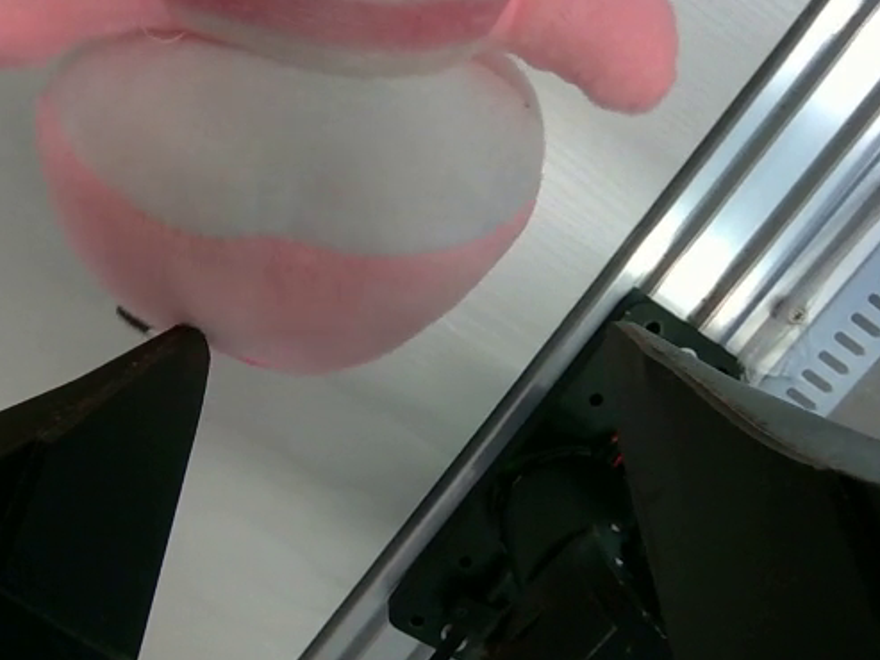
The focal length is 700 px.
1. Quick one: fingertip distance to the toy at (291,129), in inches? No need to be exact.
2
